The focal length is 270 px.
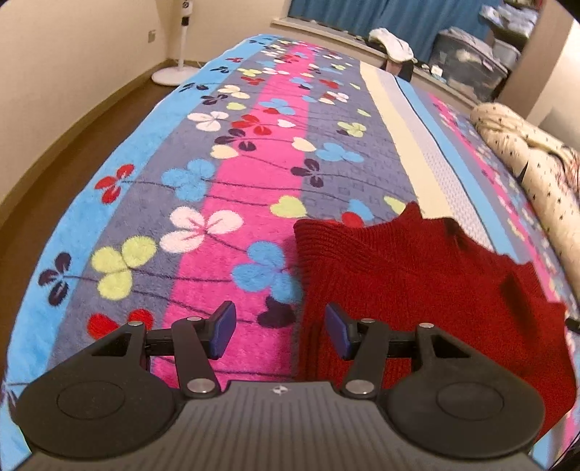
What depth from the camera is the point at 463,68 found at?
144.3cm

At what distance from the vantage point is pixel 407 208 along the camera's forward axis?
1.110 ft

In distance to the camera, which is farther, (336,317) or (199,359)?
(336,317)

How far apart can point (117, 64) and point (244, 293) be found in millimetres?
1636

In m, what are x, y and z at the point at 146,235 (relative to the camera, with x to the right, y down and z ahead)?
(-0.133, -0.007, 0.243)

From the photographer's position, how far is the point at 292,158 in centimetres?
39.2

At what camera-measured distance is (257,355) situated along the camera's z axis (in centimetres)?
20.4

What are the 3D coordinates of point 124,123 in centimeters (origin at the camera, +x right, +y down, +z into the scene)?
(-83.6, -62.8, 115.6)

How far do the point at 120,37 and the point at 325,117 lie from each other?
140.7cm

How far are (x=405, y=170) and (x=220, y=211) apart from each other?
375mm

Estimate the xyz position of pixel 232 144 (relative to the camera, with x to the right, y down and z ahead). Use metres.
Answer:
(-0.073, -0.145, 0.376)

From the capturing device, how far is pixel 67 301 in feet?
0.587

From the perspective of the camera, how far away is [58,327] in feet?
0.534

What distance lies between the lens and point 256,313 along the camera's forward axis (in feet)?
0.744

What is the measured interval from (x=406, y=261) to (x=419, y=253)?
0.098 ft

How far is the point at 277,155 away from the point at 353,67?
92.6 cm

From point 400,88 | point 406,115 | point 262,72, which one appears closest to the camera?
point 262,72

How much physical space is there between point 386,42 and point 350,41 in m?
0.269

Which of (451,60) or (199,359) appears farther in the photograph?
(451,60)

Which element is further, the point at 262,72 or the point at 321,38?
the point at 321,38

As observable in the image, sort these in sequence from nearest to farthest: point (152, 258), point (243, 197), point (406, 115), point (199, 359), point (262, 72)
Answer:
point (199, 359) → point (152, 258) → point (243, 197) → point (262, 72) → point (406, 115)

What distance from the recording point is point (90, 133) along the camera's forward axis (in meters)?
1.046

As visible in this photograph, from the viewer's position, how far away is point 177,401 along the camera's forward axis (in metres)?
0.055
